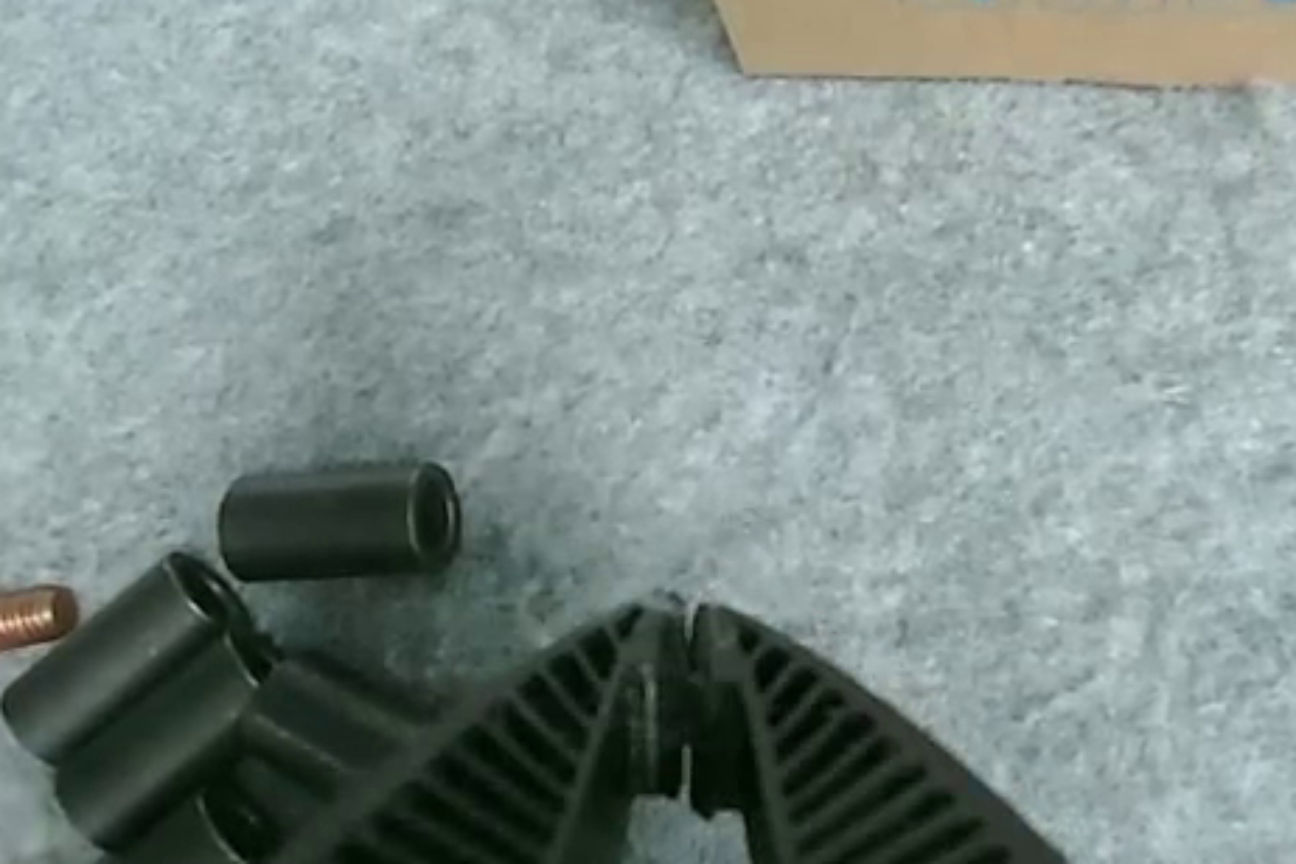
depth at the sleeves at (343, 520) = 19.6 cm
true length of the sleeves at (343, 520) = 3.8 cm
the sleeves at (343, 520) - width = 1.7 cm
